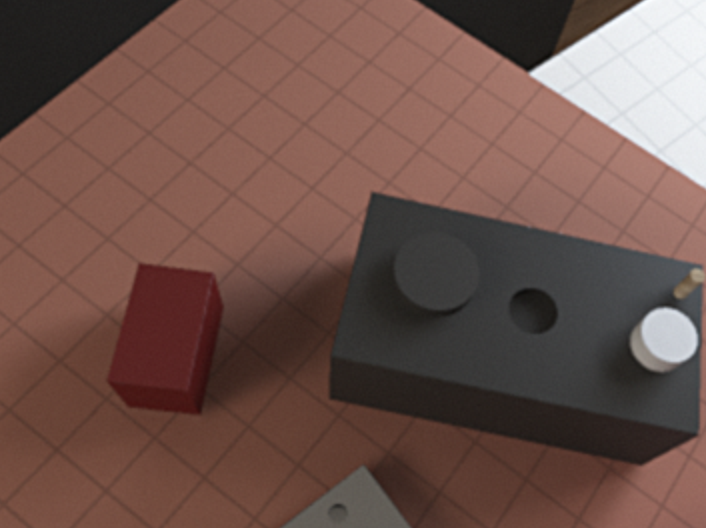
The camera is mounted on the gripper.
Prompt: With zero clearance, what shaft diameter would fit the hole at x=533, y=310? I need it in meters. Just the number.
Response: 0.021

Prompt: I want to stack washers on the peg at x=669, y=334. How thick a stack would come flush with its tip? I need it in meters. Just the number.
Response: 0.012

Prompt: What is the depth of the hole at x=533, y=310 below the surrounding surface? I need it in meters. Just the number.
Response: 0.006

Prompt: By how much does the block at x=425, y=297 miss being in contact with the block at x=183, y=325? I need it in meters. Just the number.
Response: 0.056

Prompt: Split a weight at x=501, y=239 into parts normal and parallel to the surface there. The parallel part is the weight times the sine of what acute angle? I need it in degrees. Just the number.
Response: 0

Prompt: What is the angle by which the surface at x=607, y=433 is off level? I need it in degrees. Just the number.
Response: 90

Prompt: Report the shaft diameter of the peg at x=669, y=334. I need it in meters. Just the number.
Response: 0.023

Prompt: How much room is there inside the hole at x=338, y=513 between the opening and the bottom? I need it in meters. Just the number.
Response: 0.008

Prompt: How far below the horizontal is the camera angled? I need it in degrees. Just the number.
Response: 64

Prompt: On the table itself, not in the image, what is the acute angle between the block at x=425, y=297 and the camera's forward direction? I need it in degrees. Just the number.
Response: 82

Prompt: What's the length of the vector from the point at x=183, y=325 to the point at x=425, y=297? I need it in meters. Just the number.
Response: 0.103

